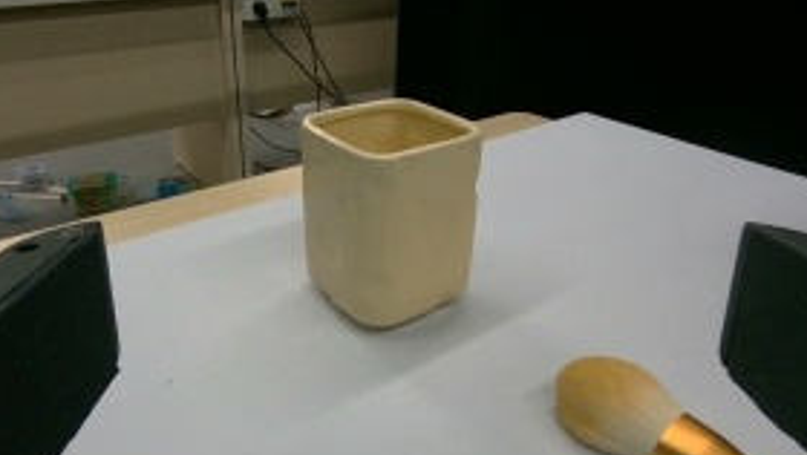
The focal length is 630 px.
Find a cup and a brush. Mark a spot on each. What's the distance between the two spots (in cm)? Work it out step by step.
Cup: at (393, 208), depth: about 31.6 cm
Brush: at (681, 444), depth: about 25.5 cm
Offset across the image: about 15.1 cm
Depth offset = 31.6 - 25.5 = 6.1 cm
Distance = sqrt(offset across the image^2 + depth offset^2) = sqrt(15.1^2 + 6.1^2) = 16.3 cm
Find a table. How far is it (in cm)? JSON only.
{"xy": [306, 427], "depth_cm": 29.1}
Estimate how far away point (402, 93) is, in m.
1.613
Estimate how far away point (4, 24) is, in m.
1.421
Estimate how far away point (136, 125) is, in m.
1.700
